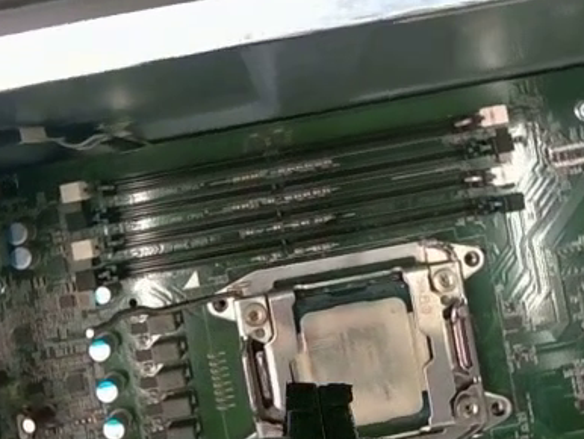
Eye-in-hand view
**Depth to the dark-grey framed cpu cover at (x=462, y=339), please. Don't use digits.**
Twenty-two centimetres.

**How far are the pale silvery square cpu at (x=354, y=347) and the spot at pixel (x=126, y=230) from each other? Don't use digits.**
Nine centimetres.

**Estimate the distance that separates the spot at pixel (x=188, y=374) and the dark-grey framed cpu cover at (x=462, y=339). Don't use digits.**
Ten centimetres.

**is the camera less than 54 centimetres away from the spot at pixel (x=21, y=288)**
Yep.

